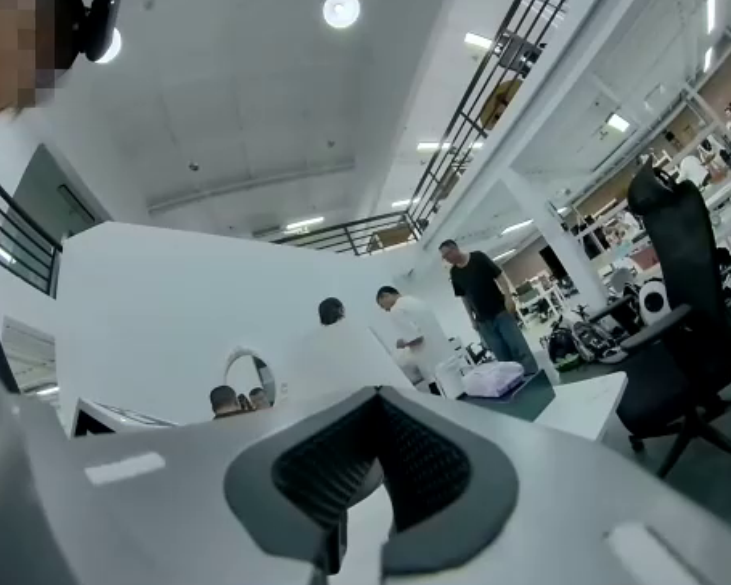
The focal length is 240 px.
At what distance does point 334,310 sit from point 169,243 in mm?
2132

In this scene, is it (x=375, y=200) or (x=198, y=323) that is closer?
(x=198, y=323)

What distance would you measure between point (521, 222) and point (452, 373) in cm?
550.9

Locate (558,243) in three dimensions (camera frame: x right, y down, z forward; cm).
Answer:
(218.4, -51.8, 224.4)

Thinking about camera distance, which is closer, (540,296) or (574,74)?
(574,74)

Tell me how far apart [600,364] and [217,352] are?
3411mm

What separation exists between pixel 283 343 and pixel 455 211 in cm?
311.5

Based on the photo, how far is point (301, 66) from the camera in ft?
10.934

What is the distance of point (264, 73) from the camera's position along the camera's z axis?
324.2 centimetres

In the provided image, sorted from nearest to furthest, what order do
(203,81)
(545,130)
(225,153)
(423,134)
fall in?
(545,130) < (203,81) < (225,153) < (423,134)

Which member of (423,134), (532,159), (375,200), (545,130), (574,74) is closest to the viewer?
(574,74)

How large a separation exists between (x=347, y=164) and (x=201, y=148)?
3.666 meters

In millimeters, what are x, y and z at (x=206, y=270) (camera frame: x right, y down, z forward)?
(-1629, -193, 2267)

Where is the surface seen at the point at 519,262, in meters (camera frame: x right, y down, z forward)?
(4.996, -0.893, 6.958)

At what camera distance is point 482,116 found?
2.685 m

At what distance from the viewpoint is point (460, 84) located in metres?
4.092

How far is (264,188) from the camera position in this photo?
5701 millimetres

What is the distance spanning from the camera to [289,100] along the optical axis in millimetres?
3930

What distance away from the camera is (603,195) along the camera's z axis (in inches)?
172.75

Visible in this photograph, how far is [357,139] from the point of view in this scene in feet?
17.711

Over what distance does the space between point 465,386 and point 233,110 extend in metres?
5.649

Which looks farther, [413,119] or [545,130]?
[413,119]

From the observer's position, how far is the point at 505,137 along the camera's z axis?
2.288m
